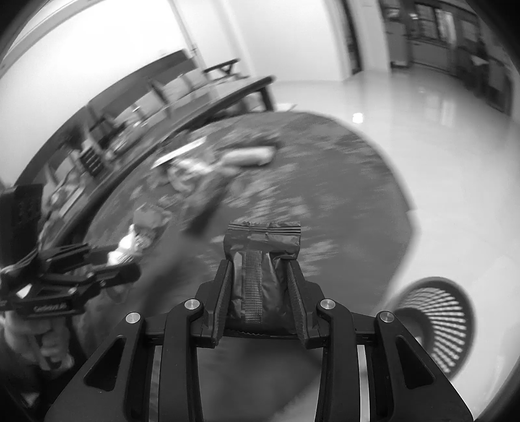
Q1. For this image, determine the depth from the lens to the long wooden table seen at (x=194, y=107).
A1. 28.2 in

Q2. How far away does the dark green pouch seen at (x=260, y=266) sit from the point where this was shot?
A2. 4.5 in

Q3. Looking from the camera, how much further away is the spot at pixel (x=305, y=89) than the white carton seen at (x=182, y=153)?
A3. 62.8 in

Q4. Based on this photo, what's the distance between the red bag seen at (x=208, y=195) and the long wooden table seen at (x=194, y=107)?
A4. 25.6 in

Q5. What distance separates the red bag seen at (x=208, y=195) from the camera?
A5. 10.2 in

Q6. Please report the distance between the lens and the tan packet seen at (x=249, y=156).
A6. 12.1 in

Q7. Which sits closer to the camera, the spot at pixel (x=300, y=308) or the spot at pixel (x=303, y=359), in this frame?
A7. the spot at pixel (x=300, y=308)

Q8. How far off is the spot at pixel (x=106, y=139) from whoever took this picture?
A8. 24.6 in

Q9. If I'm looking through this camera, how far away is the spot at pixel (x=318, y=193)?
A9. 9.3 in

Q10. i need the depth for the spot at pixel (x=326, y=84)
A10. 76.5 in

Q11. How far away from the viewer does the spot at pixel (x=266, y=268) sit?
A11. 4.5 in

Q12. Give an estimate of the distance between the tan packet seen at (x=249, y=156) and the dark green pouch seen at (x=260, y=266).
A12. 9.0 in

